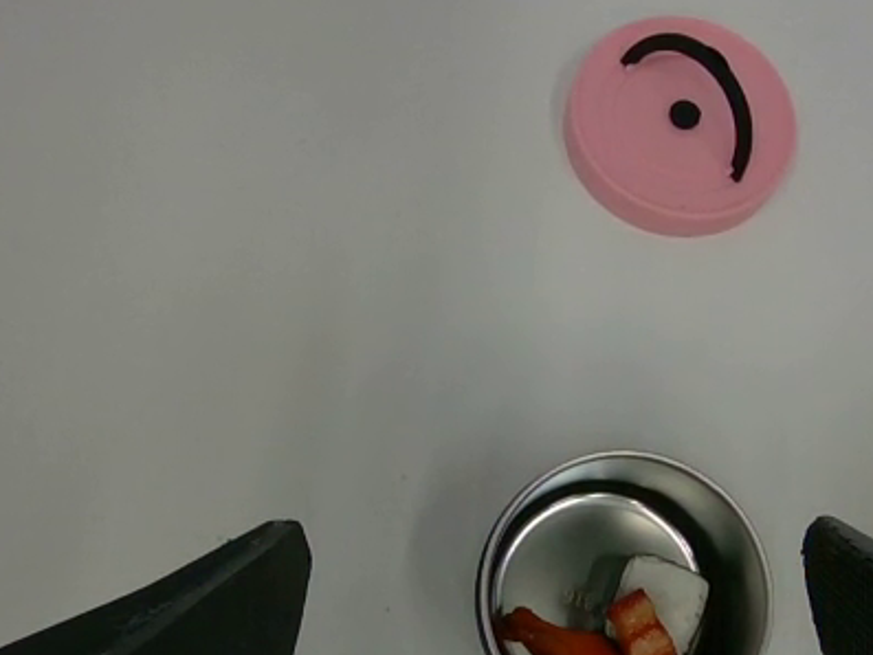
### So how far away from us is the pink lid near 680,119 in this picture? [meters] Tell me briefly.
Measured from the camera, the pink lid near 680,119 is 0.447 m away.

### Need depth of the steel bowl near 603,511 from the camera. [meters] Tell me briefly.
Measured from the camera, the steel bowl near 603,511 is 0.398 m away.

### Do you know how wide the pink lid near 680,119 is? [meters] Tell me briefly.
For the pink lid near 680,119, the width is 0.120 m.

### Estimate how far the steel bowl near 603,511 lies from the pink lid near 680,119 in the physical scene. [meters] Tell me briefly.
Between the pink lid near 680,119 and the steel bowl near 603,511, the distance is 0.210 m.

